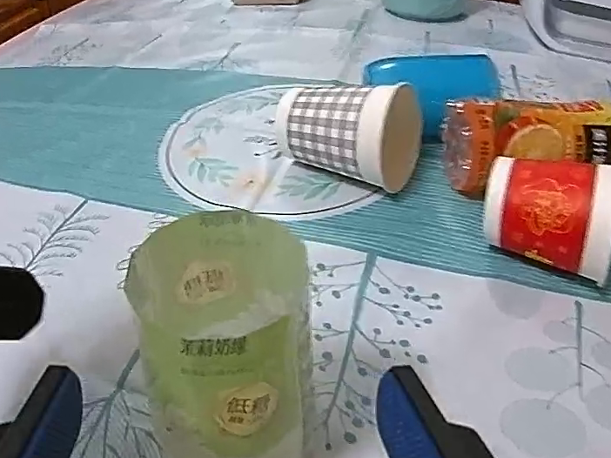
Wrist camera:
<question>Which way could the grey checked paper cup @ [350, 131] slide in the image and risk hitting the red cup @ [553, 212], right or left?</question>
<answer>right</answer>
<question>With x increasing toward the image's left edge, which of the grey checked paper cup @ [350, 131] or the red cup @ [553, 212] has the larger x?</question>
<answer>the grey checked paper cup</answer>
